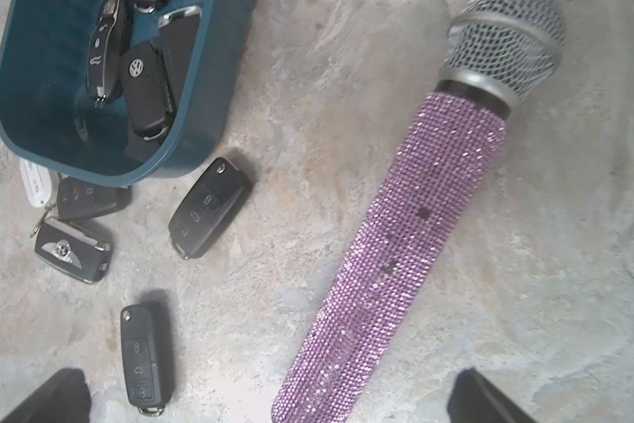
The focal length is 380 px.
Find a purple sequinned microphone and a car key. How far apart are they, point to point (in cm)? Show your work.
Purple sequinned microphone: pixel (507, 33), depth ~ 16.5 cm
Car key: pixel (219, 192), depth ~ 24.9 cm
Offset across the image ~ 15.4 cm
Depth offset = 24.9 - 16.5 = 8.4 cm
Distance = sqrt(offset across the image**2 + depth offset**2) = sqrt(15.4**2 + 8.4**2) = 17.5 cm
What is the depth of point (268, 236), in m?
0.251
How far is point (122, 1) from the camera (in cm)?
30.2
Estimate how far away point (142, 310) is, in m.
0.263
